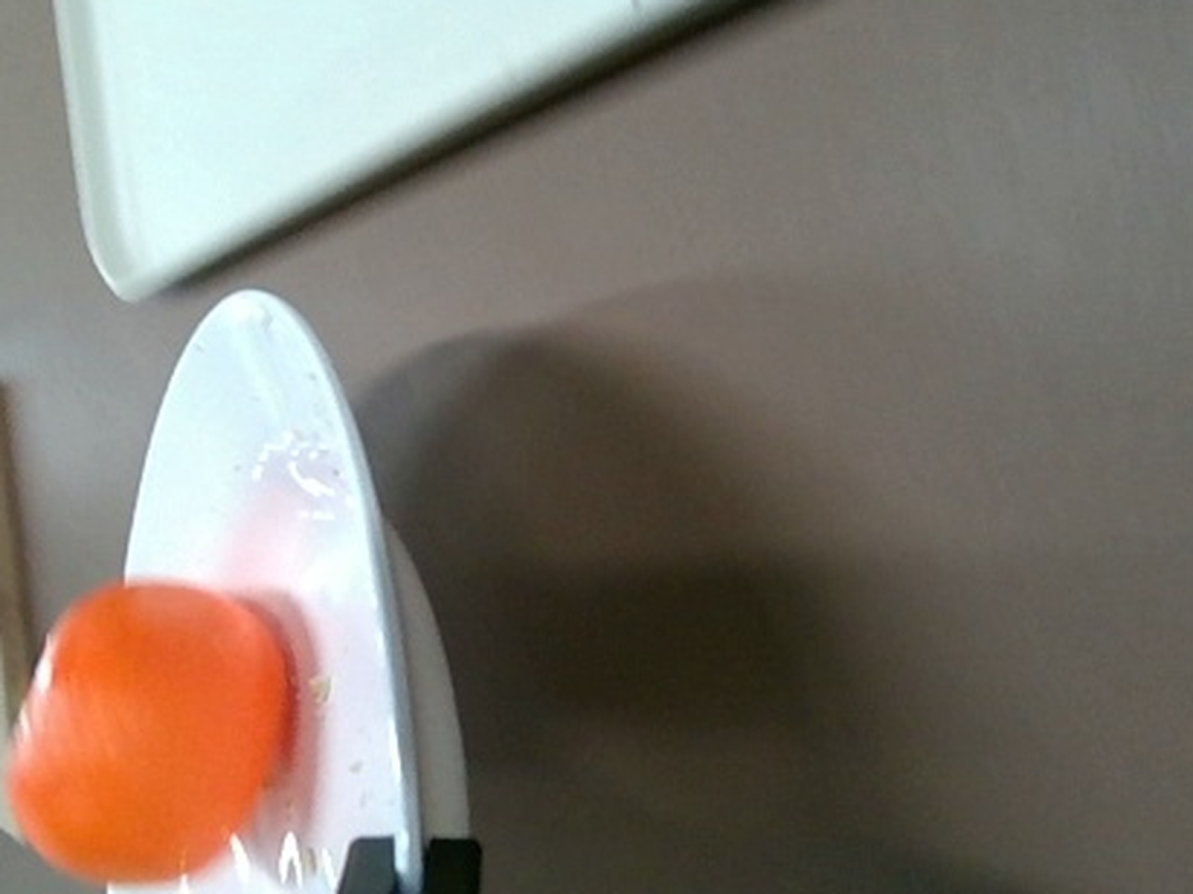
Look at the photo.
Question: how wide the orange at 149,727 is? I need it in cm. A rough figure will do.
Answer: 6 centimetres

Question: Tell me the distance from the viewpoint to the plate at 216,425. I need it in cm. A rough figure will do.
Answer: 26 centimetres

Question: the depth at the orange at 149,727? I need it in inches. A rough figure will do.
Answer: 9 inches

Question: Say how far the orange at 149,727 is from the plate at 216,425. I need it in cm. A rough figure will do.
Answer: 7 centimetres

